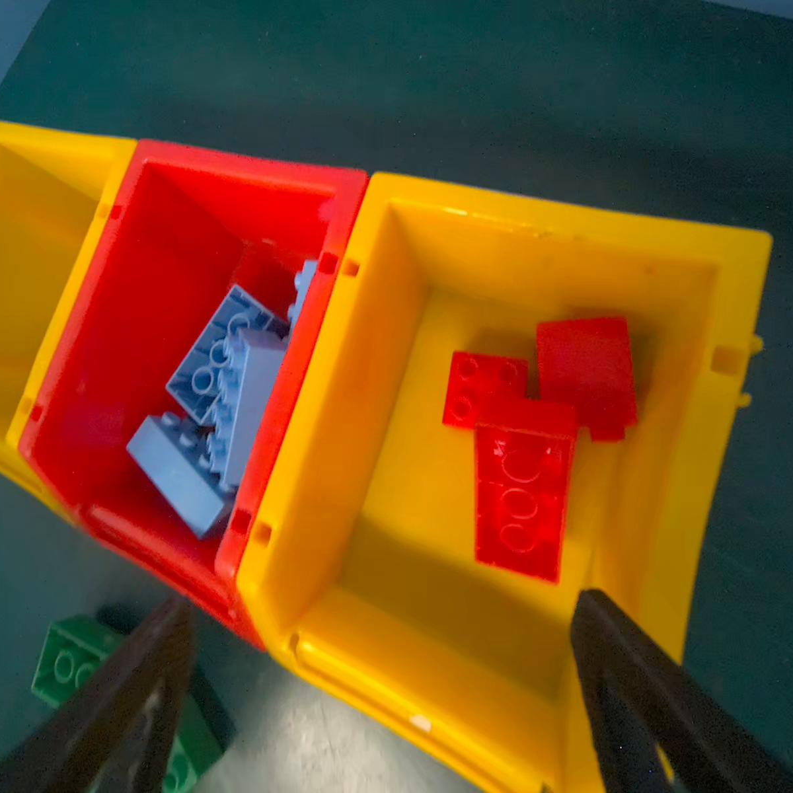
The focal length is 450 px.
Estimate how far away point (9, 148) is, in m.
0.238
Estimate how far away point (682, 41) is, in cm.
21.0
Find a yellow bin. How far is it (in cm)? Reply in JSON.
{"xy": [431, 637], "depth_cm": 18.9}
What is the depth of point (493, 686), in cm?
17.0
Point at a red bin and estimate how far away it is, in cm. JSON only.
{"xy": [215, 221], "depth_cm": 22.9}
